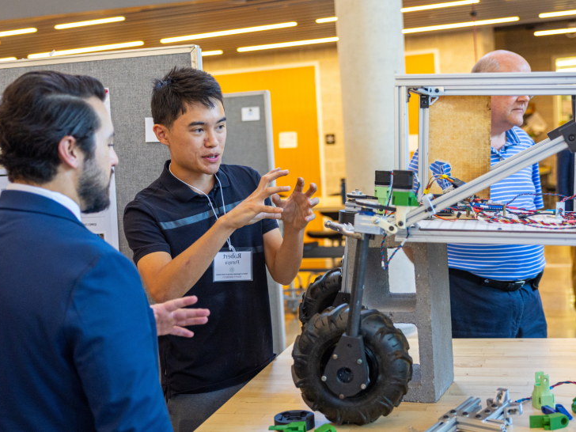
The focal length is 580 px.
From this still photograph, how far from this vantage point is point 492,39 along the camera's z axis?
7.43 meters

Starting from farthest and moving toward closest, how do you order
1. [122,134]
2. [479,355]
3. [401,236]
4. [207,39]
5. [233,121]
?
1. [207,39]
2. [233,121]
3. [122,134]
4. [479,355]
5. [401,236]

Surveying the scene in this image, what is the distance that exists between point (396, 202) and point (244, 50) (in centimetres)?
711

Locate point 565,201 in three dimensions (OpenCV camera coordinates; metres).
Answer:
(0.67, -0.04, 1.38)

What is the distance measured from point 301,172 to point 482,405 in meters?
6.92

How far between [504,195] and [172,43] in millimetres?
6235

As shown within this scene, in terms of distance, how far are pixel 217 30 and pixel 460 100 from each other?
607cm

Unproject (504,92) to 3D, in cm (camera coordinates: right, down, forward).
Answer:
(42, -24, 111)

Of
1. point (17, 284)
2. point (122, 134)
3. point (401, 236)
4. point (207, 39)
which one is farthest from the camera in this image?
point (207, 39)

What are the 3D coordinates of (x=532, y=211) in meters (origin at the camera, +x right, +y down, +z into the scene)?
(0.55, -0.01, 1.28)

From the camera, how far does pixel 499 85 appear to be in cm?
110

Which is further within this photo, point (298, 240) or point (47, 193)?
point (298, 240)

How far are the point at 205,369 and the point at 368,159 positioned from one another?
2267mm

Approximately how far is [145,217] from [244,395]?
0.51 metres

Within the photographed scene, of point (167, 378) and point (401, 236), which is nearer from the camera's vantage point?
point (401, 236)

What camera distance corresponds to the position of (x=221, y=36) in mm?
7088

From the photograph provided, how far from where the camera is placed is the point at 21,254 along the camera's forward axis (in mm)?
793

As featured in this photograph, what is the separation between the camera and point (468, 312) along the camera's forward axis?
1.78 m

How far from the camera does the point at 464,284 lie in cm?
178

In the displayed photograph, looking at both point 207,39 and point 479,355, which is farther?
point 207,39

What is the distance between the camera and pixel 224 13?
6.09 meters

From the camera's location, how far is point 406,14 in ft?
20.9

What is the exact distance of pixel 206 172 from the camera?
150 cm
